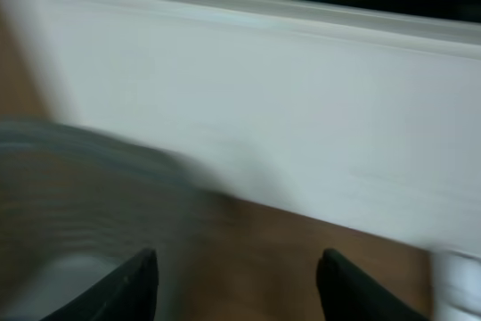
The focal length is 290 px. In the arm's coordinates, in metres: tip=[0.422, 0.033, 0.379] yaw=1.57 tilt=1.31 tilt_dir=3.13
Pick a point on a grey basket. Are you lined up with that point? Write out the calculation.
Grey basket: pixel (31, 199)
Where the gripper would land if lowered vertically: below the image
Gap right in the image ≈ -0.272 m
Gap up in the image ≈ 0.215 m
Image right, in the arm's axes = (cos(yaw), sin(yaw)) = (cos(1.57), sin(1.57)) = (0.001, 1.000)
Image up, in the arm's axes = (-sin(yaw), cos(yaw)) = (-1.000, 0.001)
Move = gap right × image right + gap up × image up = -0.272 × (0.001, 1.000) + 0.215 × (-1.000, 0.001) = (-0.215, -0.272) m
New position = tip + move = (0.422, 0.033) + (-0.215, -0.272) = (0.207, -0.239) m
Length of the move = √((-0.215)² + (-0.272)²) = 0.347 m
Lined up (within 0.02 m)? 0.347 ≥ 0.02, so no
